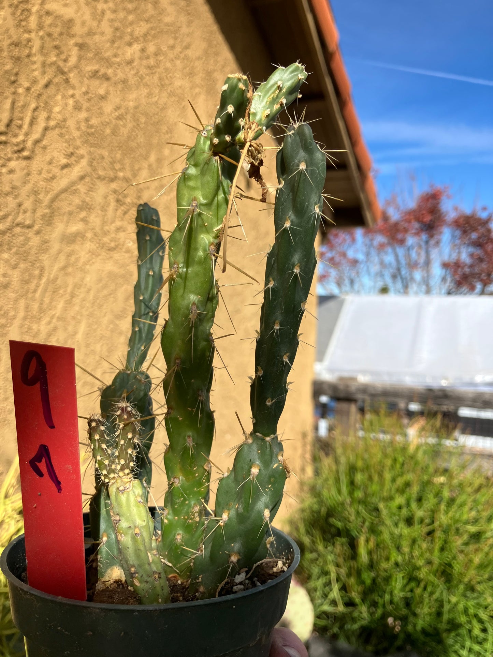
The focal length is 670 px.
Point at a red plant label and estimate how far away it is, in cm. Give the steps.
Position in the image: (49, 466)
Edges: (39, 344), (59, 594)
Size in pixels = sqrt((59 - 39)**2 + (594 - 344)**2) = 251 px
Actual size ~ 8.3 cm
Distance = focal length * actual size / size in pixels = 670 * 8.3 / 251 = 22.2 cm
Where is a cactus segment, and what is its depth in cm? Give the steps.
Position in the image: (271, 370)
Edges: (212, 593), (310, 130)
Size in pixels = sqrt((310 - 212)**2 + (593 - 130)**2) = 473 px
Actual size ~ 17.0 cm
Distance = focal length * actual size / size in pixels = 670 * 17.0 / 473 = 24.1 cm
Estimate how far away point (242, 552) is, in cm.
23.7
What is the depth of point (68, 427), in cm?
21.9
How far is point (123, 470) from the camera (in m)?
0.230
